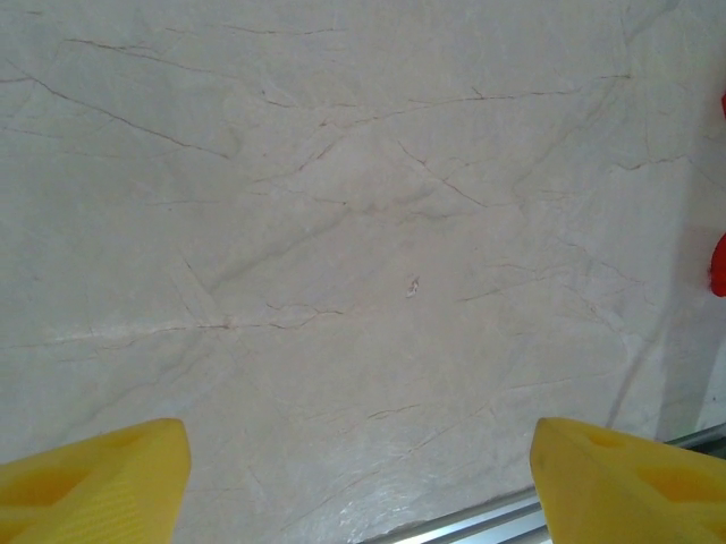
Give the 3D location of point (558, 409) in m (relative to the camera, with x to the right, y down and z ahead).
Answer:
(0.142, 0.095, 0.310)

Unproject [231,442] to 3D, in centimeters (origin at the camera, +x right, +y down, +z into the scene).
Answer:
(-5.6, 7.7, 20.1)

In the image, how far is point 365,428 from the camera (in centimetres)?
23.5

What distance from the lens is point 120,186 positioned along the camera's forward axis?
147mm

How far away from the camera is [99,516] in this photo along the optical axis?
0.06m

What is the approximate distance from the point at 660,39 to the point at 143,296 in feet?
0.92

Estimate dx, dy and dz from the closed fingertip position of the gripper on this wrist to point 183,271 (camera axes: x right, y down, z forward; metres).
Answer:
(-0.065, -0.036, 0.073)

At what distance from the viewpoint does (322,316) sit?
19.9cm

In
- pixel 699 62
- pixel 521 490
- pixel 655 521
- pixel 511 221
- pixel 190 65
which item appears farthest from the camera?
pixel 521 490

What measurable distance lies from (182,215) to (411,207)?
0.10m

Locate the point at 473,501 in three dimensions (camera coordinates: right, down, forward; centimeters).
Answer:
(8.0, 15.6, 30.3)

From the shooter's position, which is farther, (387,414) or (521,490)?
(521,490)

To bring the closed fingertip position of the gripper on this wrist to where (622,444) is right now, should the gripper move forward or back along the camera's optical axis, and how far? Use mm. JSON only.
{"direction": "back", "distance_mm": 18}

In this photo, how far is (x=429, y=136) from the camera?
0.19 meters

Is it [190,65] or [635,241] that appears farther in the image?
[635,241]

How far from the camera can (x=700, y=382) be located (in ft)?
1.30

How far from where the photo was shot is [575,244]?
0.845 feet

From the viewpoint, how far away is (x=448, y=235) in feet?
0.70

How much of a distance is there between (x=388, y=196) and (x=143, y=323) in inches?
4.35

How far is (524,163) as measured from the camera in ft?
0.72

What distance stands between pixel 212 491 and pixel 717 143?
14.24 inches

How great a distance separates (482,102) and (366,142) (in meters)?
0.06

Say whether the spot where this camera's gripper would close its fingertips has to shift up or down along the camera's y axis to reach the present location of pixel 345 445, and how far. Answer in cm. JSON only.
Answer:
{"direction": "down", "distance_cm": 5.5}

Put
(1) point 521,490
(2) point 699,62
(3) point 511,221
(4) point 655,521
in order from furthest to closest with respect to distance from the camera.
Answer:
(1) point 521,490
(2) point 699,62
(3) point 511,221
(4) point 655,521

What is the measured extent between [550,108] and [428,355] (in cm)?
13.8

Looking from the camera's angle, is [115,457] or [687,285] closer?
[115,457]

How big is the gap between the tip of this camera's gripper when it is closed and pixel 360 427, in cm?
14.7
